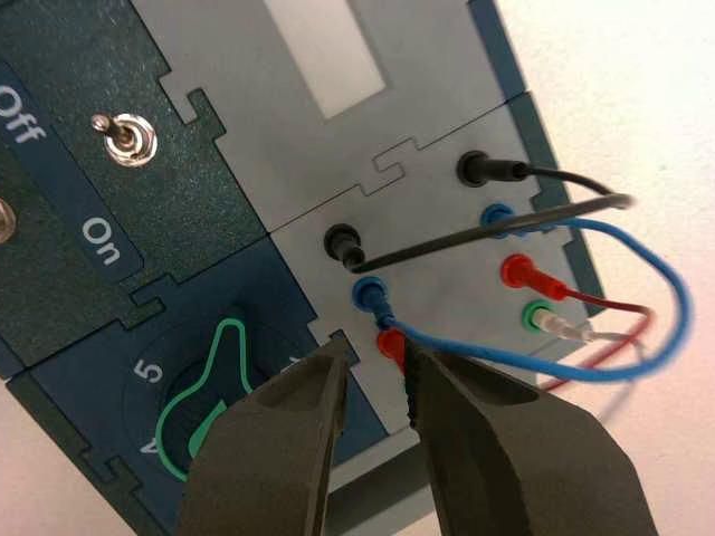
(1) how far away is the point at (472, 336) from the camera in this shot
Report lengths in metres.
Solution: I'd estimate 0.192 meters.
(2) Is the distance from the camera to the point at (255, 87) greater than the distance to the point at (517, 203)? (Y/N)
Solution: N
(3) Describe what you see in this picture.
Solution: A dark two-jaw gripper reaches over a board made of interlocking grey, dark green and navy panels. Black, blue, red and white wires are plugged into coloured sockets on a grey panel. Other panels have a metal toggle switch labelled Off and On, and a green dial with numbers around it.
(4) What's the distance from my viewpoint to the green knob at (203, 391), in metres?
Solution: 0.156 meters or so.
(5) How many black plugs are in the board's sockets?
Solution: There are two black plugs.
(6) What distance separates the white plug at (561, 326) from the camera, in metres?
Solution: It's about 0.185 meters away.
